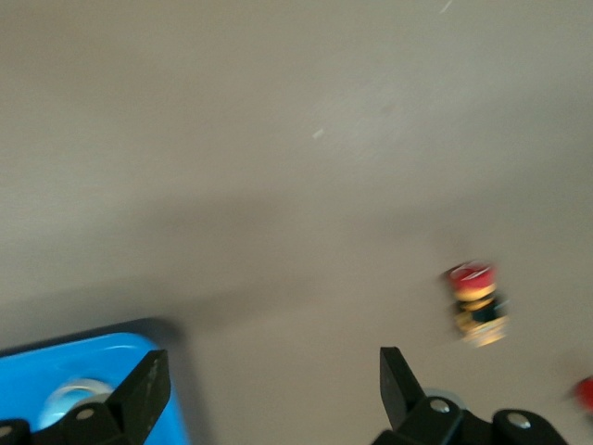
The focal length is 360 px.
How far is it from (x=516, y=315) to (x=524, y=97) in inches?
8.93

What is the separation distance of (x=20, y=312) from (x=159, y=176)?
0.193 m

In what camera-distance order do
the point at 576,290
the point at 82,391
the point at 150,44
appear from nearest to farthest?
the point at 150,44 → the point at 82,391 → the point at 576,290

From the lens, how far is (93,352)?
0.326 metres

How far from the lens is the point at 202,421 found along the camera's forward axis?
14.92 inches

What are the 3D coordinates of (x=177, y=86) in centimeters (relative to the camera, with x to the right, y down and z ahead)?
(-11.1, -12.6, 32.8)

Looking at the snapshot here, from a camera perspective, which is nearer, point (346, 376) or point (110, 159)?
point (110, 159)

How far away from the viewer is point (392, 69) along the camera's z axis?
13.30 inches

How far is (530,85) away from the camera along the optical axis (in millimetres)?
349

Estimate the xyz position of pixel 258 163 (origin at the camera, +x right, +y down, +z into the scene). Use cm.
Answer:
(-3.8, -5.8, 34.3)

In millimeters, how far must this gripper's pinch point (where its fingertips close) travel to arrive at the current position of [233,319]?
211

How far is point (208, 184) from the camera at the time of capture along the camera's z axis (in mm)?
343

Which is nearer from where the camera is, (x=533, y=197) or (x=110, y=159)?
(x=110, y=159)

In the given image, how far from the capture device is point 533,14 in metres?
0.338

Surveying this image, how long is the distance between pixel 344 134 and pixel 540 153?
202 millimetres

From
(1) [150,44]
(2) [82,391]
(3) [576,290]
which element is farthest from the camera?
(3) [576,290]

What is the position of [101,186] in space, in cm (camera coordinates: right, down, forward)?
(-18.6, -3.5, 33.7)

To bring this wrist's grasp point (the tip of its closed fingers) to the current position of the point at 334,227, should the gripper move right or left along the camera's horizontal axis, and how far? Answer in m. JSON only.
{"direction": "right", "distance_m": 0.047}

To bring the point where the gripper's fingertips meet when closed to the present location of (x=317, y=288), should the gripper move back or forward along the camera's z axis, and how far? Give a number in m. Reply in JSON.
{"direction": "forward", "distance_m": 0.202}

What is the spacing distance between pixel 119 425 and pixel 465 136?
0.360m

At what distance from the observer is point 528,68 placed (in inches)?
13.61

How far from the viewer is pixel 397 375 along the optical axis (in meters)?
0.124

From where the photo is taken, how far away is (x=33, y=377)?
356 millimetres

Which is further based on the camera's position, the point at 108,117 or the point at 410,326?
the point at 410,326

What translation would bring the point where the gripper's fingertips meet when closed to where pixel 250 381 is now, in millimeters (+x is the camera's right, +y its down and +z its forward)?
(-40, 106, 212)

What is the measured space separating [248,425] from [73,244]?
0.259 m

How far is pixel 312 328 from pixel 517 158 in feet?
0.887
